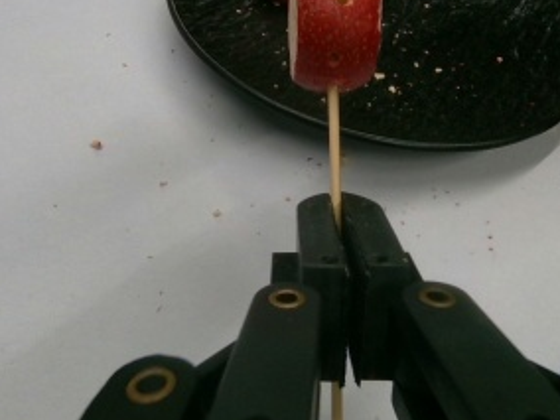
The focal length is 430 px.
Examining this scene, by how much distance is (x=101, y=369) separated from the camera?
4.91 inches

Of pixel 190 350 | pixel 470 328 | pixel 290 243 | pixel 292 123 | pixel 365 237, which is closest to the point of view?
pixel 470 328

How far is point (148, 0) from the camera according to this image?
0.22 metres

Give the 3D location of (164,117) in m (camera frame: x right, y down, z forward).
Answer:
(-0.048, -0.039, 0.179)

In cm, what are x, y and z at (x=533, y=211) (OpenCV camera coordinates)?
(10.3, 0.1, 17.1)

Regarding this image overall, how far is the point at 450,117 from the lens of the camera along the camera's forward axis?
0.567 ft

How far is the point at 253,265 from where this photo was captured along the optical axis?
0.481ft

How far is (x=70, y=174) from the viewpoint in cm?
15.9

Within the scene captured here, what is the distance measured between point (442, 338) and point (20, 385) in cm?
11.7

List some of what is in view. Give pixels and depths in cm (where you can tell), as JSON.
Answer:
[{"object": "thin wooden skewer", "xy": [332, 137]}, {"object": "red-skinned fruit slice", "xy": [336, 28], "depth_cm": 8.9}]

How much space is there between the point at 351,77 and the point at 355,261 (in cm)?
4.2

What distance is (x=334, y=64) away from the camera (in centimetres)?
9.4

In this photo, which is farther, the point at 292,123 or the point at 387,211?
the point at 292,123

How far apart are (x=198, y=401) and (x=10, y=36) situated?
0.21 metres

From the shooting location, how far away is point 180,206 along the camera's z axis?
0.16 meters

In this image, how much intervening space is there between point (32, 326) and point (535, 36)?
252 millimetres

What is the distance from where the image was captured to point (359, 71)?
0.10m

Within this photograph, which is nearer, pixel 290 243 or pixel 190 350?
pixel 190 350
